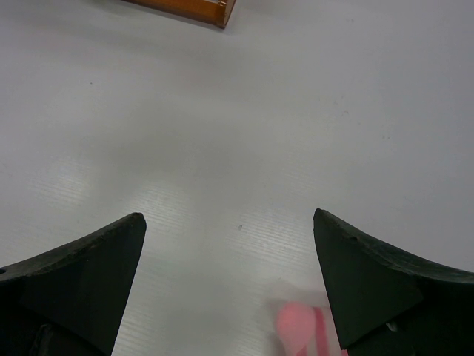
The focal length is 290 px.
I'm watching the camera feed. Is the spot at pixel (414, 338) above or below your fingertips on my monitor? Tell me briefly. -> The spot at pixel (414, 338) appears below the fingertips in the frame.
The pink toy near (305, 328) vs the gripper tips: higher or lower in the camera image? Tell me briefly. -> The pink toy near (305, 328) is lower in the camera image.
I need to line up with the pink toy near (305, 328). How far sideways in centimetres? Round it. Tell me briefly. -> 6 centimeters to the right.
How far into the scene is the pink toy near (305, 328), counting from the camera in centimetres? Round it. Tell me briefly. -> Somewhere near 26 centimeters.
